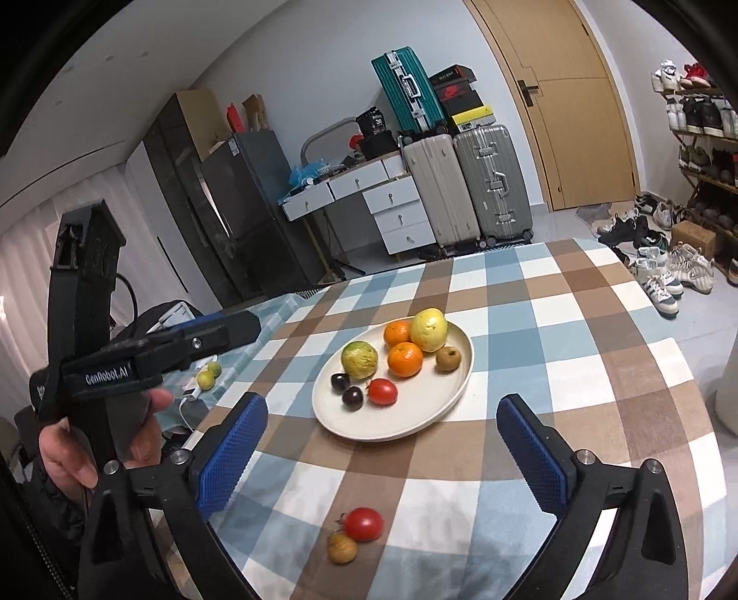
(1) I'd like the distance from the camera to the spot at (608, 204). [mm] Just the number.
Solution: 1581
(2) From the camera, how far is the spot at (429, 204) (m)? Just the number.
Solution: 1.640
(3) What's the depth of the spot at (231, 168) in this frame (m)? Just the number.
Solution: 1.743
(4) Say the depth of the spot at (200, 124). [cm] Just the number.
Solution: 173.6
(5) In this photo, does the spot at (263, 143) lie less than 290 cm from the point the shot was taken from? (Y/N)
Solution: Y
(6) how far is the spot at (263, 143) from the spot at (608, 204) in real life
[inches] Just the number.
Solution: 112.0
